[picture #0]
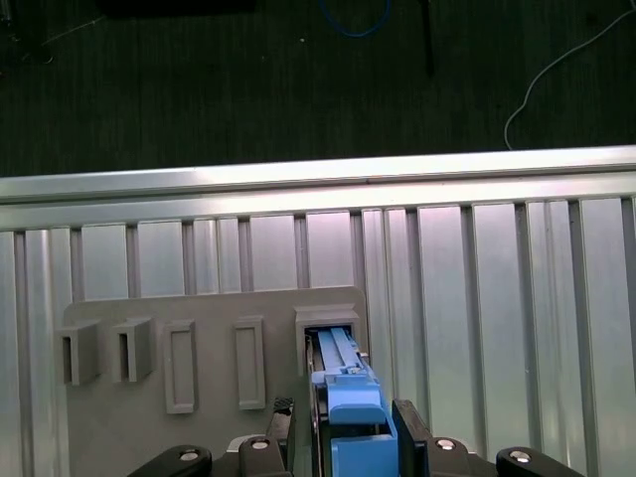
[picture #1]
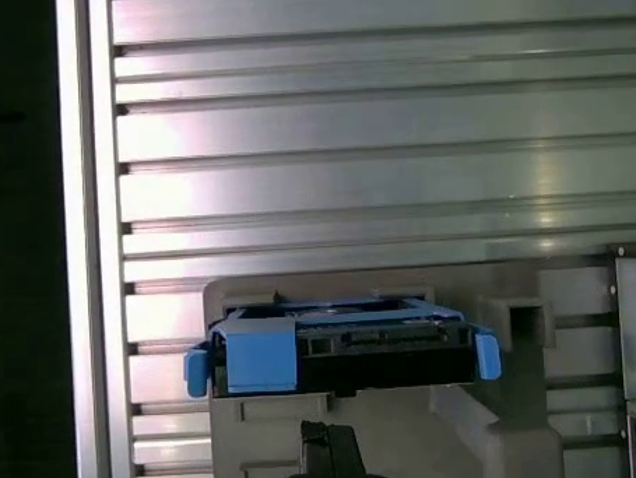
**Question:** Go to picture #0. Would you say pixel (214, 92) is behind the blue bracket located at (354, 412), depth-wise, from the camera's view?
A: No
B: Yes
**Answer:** B

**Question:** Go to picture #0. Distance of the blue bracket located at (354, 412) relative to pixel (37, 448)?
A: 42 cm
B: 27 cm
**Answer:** B

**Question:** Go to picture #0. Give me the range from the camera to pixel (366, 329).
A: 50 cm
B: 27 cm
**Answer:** B

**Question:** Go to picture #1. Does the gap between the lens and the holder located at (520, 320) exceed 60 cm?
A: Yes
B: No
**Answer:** B

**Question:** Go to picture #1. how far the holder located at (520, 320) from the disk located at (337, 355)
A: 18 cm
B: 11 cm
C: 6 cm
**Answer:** A

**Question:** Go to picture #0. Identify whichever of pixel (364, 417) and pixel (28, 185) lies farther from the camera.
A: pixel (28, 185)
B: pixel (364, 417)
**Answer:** A

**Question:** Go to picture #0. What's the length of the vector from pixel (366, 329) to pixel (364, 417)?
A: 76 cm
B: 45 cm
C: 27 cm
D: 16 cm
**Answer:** D

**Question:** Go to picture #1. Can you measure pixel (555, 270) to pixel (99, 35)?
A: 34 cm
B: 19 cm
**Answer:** A

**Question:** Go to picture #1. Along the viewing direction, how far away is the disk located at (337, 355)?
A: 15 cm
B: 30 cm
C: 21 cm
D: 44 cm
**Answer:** C

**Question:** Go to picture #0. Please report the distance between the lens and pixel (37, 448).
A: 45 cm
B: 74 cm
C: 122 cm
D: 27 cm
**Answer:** D

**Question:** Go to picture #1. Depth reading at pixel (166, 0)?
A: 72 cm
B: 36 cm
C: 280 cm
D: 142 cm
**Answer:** B

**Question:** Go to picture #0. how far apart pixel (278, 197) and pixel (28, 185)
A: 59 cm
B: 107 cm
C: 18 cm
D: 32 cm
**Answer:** C

